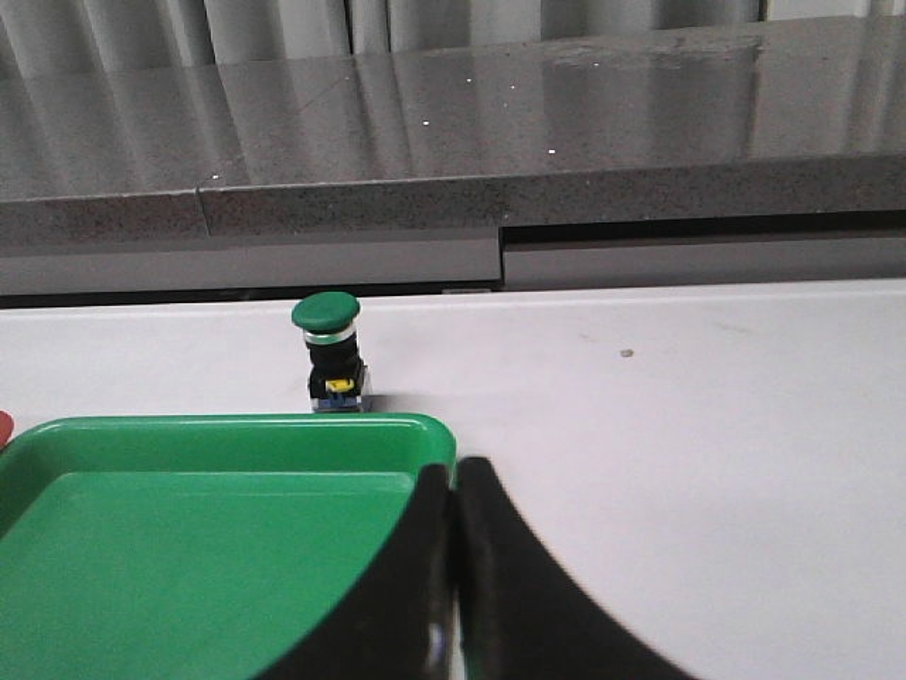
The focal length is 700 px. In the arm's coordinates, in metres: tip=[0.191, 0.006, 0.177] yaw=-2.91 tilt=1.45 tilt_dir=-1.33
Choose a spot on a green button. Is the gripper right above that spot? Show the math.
Green button: at (326, 312)
Spot straight below the gripper: below the image
Gap right in the image ≈ -0.080 m
Gap up in the image ≈ 0.256 m
Image right, in the arm's axes = (cos(yaw), sin(yaw)) = (cos(-2.91), sin(-2.91)) = (-0.973, -0.230)
Image up, in the arm's axes = (-sin(yaw), cos(yaw)) = (0.230, -0.973)
Move = gap right × image right + gap up × image up = -0.080 × (-0.973, -0.230) + 0.256 × (0.230, -0.973) = (0.137, -0.231) m
Target = tip + move = (0.191, 0.006) + (0.137, -0.231) = (0.328, -0.225) m
Length of the move = √(0.137² + (-0.231)²) = 0.269 m
Lined up (within 0.02 m)? 0.269 ≥ 0.02, so no
